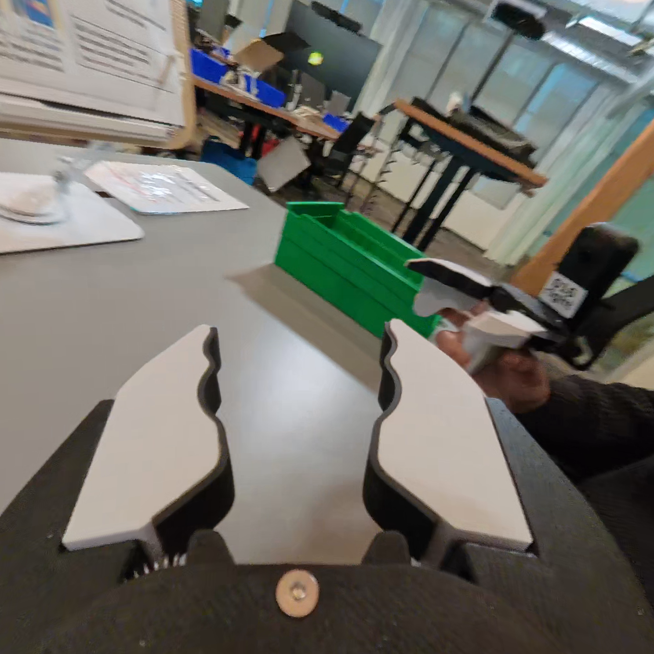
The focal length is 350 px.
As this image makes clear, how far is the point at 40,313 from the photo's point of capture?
0.987 ft

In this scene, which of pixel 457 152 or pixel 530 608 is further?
pixel 457 152

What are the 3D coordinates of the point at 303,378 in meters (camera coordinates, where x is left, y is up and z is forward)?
(0.030, -0.061, 0.402)

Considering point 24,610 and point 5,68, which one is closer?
point 24,610

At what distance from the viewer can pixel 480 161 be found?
1.71 m

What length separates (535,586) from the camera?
53 millimetres

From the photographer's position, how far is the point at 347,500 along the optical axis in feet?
0.97

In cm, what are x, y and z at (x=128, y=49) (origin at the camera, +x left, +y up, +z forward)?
(20.3, 27.6, 36.4)

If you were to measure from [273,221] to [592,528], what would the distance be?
2.608 ft

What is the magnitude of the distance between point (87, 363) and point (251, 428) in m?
0.15

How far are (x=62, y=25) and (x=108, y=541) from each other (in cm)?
42.4

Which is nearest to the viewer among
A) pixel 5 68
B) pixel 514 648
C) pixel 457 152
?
pixel 514 648

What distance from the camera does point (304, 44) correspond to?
2446 millimetres

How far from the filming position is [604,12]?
157.70 inches

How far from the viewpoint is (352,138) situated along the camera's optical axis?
3.58 meters

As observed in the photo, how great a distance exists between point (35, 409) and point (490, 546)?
0.29 m

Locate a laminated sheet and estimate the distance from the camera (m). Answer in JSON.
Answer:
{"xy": [165, 188], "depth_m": 0.654}

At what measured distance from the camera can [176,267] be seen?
1.518 feet

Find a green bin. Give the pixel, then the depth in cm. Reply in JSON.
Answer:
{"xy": [343, 268], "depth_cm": 55.4}

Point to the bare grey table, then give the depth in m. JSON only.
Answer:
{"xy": [64, 341], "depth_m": 0.290}
